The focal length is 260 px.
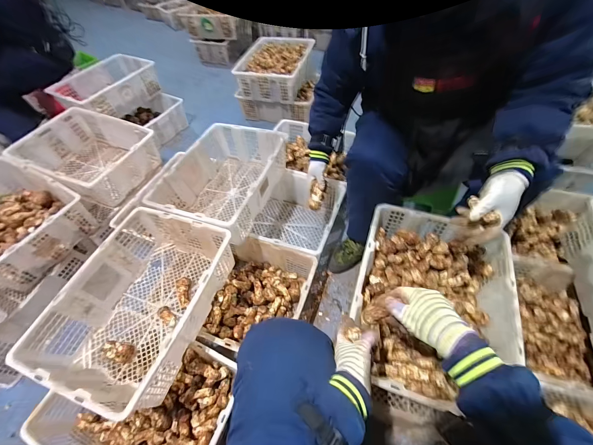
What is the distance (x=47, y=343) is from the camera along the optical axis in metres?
0.67

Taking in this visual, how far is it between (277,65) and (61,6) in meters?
1.62

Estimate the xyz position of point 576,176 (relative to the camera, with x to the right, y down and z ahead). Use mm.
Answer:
(1192, -197, 1107)

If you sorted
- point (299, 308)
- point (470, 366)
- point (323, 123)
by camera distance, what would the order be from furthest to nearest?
point (323, 123) > point (299, 308) > point (470, 366)

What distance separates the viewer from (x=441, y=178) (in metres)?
0.83

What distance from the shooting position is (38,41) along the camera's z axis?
138.9cm

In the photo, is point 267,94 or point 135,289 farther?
point 267,94

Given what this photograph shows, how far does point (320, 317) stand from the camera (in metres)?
0.94

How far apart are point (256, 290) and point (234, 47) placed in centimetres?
209.2

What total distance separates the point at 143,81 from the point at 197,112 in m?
0.43

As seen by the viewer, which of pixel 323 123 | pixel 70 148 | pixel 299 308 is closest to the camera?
pixel 299 308

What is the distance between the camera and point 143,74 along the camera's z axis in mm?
1478

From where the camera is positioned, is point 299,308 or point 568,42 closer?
point 568,42

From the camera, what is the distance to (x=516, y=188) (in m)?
0.53

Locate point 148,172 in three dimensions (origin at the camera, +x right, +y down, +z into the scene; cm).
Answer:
(-69.2, -23.5, 121.5)

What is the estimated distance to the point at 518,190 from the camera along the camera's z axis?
52.7cm

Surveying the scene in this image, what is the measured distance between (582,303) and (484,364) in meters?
0.70

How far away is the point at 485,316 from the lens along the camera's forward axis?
65.5 cm

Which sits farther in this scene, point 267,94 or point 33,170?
point 267,94

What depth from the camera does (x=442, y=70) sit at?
59.2 cm

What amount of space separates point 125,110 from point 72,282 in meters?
1.16

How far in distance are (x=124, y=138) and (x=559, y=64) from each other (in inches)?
61.43

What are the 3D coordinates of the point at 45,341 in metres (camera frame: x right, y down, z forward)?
(-0.644, 0.306, 0.669)
